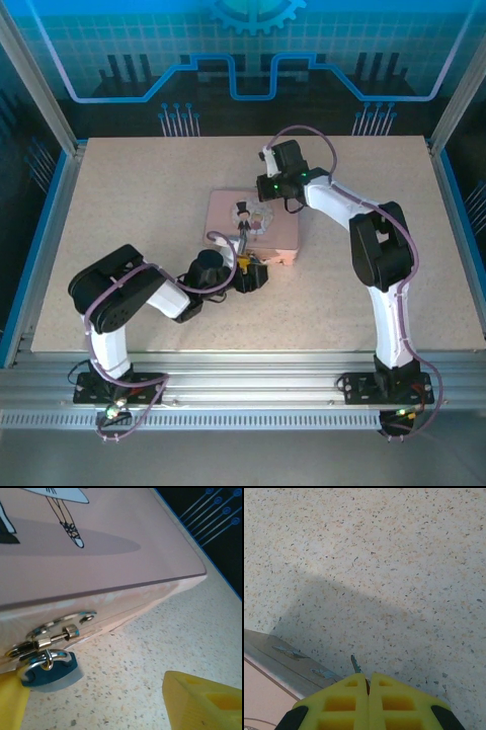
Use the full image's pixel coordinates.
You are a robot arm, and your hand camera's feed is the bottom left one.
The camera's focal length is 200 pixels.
sideways and up-down TCP shift to the hasp seen at (55, 635) - left by 1.4 cm, then up by 3.3 cm
